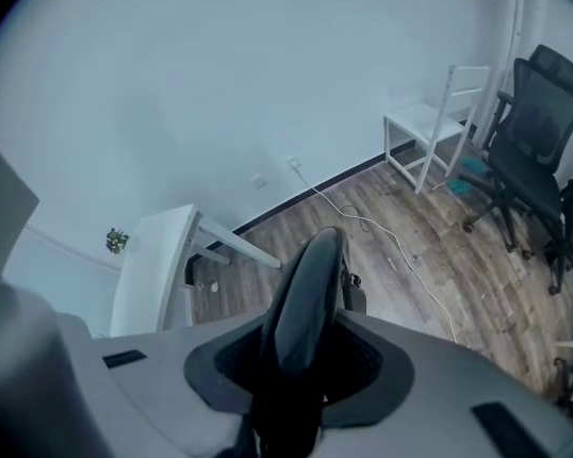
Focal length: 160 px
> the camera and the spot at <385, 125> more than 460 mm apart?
Yes
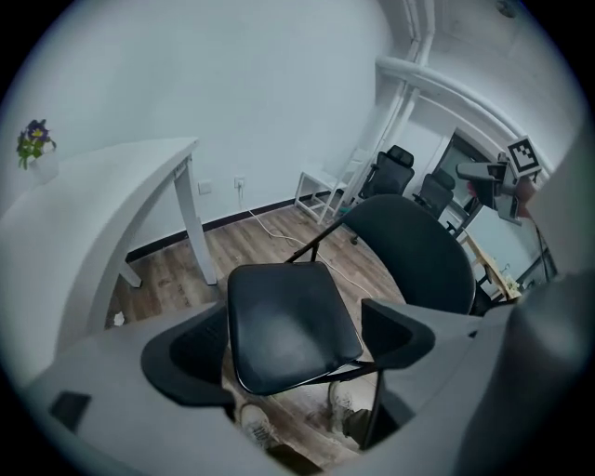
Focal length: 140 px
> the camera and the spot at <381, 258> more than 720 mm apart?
No
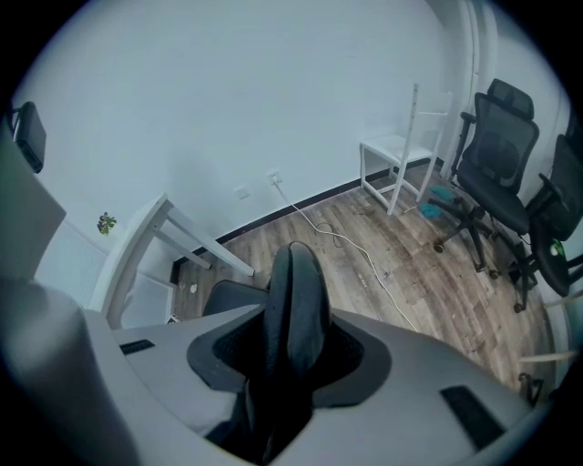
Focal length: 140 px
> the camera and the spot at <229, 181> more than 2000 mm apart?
No
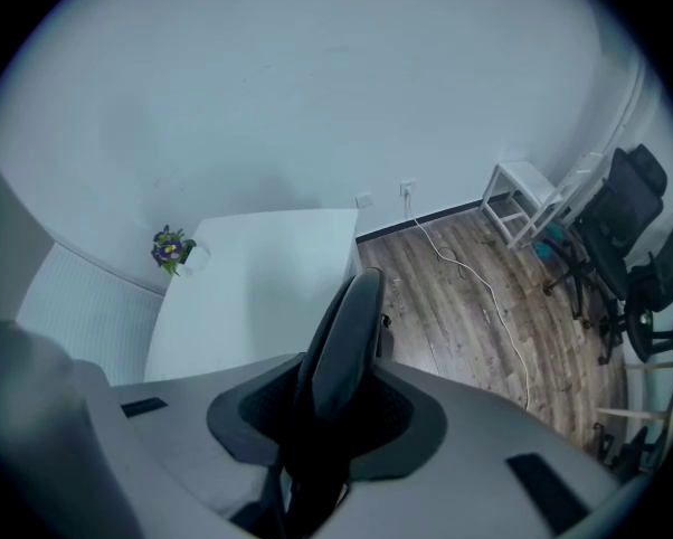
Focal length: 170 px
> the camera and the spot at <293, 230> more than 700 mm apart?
No
